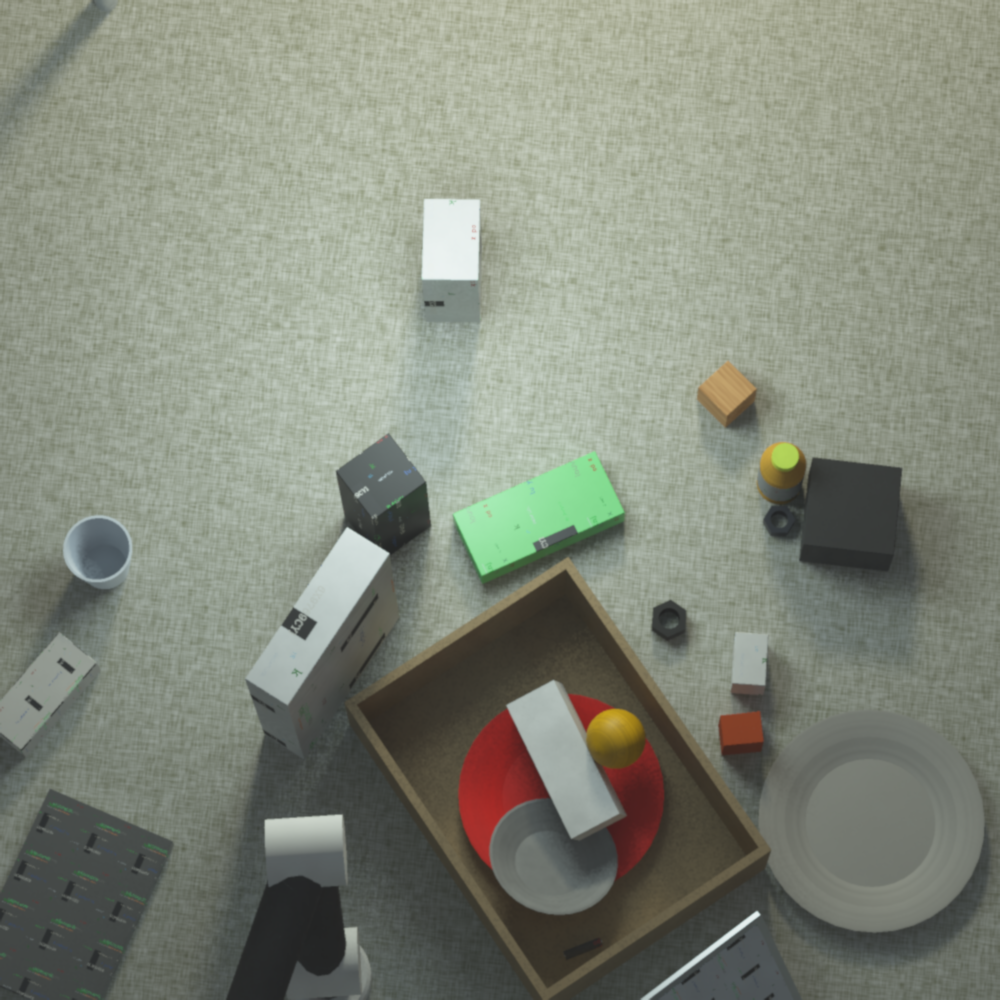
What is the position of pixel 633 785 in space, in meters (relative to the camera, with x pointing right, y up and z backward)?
(0.151, -0.323, -4.211)

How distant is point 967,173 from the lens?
441.6 centimetres

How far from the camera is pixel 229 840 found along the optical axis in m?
4.212

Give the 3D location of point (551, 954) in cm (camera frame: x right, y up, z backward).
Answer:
(5.8, -51.0, -417.0)

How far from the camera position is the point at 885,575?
4286mm

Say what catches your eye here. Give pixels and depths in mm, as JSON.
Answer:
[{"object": "nut", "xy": [672, 609], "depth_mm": 4262}]

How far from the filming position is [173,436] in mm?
4340

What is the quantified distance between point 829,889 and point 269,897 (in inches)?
27.50

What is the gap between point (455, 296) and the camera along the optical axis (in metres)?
4.281

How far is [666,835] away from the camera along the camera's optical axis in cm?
420.5

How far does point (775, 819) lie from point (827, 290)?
2.095ft

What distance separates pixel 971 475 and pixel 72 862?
1125mm

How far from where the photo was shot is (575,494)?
4.276 m

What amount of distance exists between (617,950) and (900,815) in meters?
0.384

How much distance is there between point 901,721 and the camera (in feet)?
13.848
